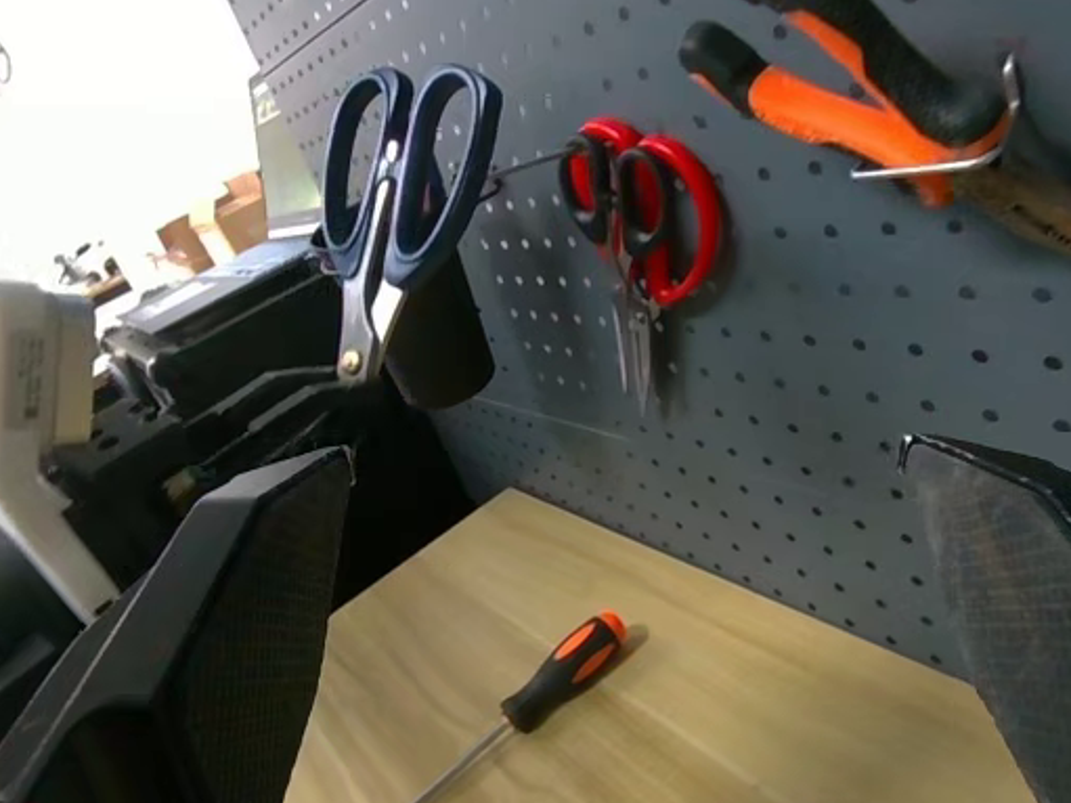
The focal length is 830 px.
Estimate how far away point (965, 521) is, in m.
0.09
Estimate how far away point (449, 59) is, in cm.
43.7
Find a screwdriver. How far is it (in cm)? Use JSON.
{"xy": [585, 650], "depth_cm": 46.6}
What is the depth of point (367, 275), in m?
0.29
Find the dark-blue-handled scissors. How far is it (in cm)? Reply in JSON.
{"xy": [390, 242], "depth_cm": 28.2}
